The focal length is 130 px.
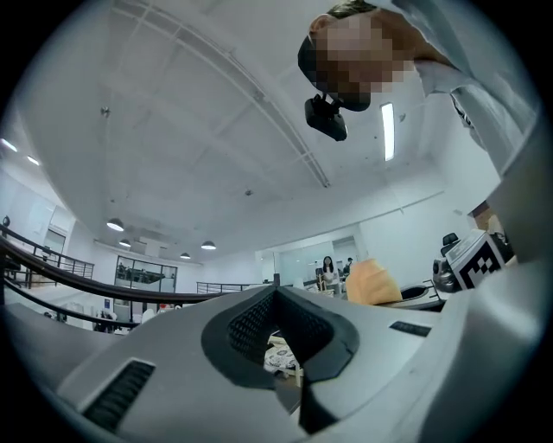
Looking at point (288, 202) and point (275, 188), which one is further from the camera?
point (288, 202)

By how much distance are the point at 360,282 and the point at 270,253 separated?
18.657ft

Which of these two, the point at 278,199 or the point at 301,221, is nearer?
the point at 301,221

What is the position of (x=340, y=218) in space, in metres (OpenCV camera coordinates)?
(1.557, -0.063, 3.002)

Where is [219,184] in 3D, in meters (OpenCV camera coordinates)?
(-1.530, -0.984, 3.298)

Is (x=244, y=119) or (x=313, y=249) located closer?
(x=244, y=119)

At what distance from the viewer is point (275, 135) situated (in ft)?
7.24

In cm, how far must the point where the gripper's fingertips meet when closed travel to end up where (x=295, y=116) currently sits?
232.9

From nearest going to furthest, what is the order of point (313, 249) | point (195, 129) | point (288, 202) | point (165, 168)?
point (195, 129) → point (165, 168) → point (288, 202) → point (313, 249)

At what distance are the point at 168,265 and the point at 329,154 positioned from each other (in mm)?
7748

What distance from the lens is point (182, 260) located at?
550.2 centimetres

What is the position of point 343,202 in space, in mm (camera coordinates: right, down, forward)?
(1677, -476, 3032)

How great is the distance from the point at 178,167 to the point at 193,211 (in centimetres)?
194.7

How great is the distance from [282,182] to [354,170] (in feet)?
6.26

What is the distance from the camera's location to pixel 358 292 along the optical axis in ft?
0.55

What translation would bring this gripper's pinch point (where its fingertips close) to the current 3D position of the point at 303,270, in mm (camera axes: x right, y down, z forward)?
(1093, 1943, 4900)

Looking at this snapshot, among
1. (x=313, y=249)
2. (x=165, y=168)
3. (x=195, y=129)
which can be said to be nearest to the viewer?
(x=195, y=129)

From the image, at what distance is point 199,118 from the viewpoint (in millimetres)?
1722

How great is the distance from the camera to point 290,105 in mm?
1539

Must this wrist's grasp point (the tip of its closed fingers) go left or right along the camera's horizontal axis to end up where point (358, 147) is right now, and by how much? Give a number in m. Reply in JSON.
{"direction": "right", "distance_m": 1.739}

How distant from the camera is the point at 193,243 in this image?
614.1cm

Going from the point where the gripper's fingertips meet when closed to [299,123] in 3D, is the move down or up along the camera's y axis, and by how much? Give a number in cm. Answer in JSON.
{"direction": "up", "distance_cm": 163.8}

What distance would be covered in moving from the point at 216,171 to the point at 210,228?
3239 mm

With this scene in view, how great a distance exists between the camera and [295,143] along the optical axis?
225.9cm

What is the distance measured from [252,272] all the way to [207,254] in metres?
2.85

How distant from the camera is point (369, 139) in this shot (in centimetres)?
208.2

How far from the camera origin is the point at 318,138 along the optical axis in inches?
85.82
